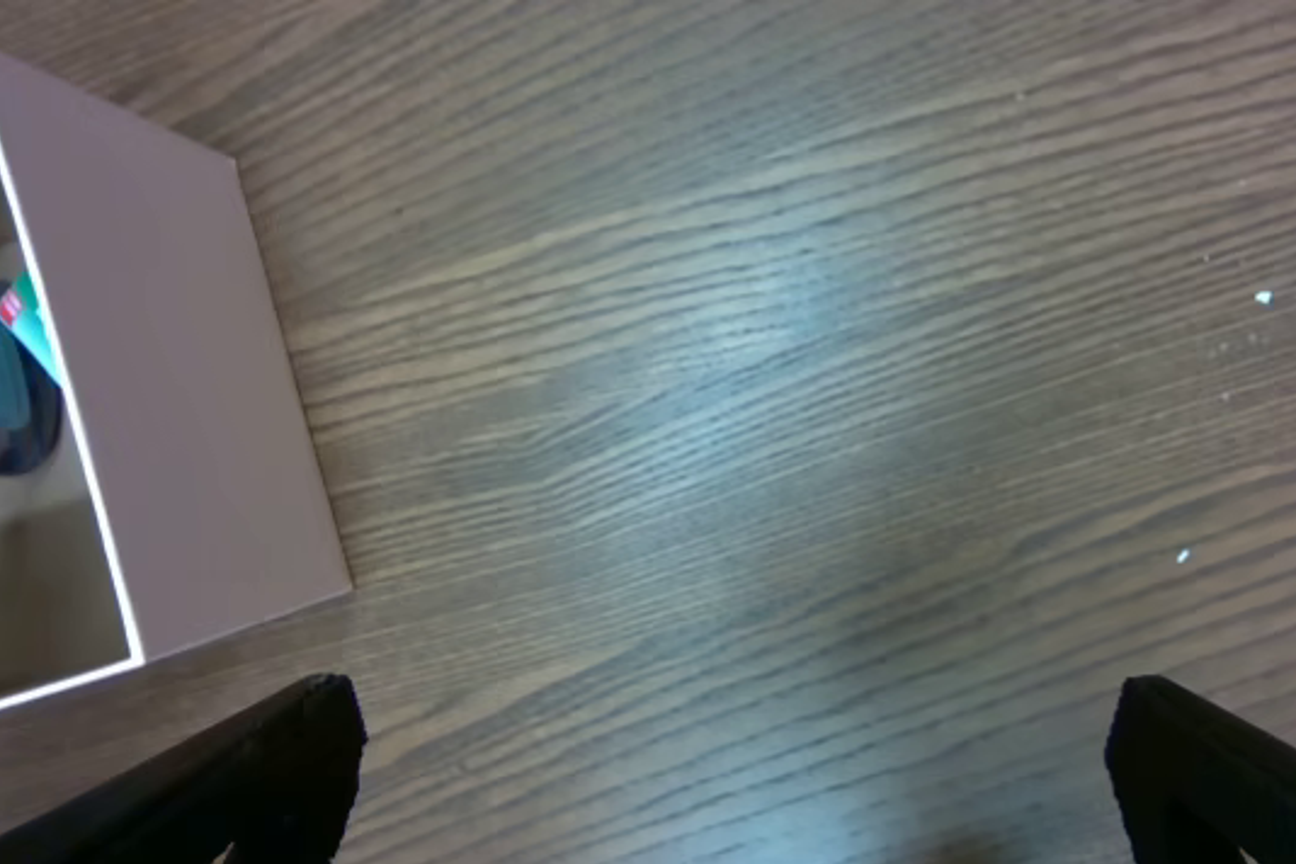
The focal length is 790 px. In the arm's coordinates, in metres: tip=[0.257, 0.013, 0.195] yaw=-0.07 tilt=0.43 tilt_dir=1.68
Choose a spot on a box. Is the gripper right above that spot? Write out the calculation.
Box: pixel (134, 549)
Where the gripper would land: (769, 520)
Offset right in the picture ≈ -0.177 m
Offset up in the picture ≈ 0.000 m
Picture right, in the arm's axes = (cos(yaw), sin(yaw)) = (cos(-0.07), sin(-0.07)) = (0.998, -0.070)
Picture up, in the arm's axes = (-sin(yaw), cos(yaw)) = (0.070, 0.998)
Move = offset right × picture right + offset up × picture up = -0.177 × (0.998, -0.070) + 0.000 × (0.070, 0.998) = (-0.177, 0.012) m
New position = tip + move = (0.257, 0.013) + (-0.177, 0.012) = (0.080, 0.025) m
Distance to move = √((-0.177)² + 0.012²) = 0.177 m
Lined up (within 0.02 m)? 0.177 ≥ 0.02, so no
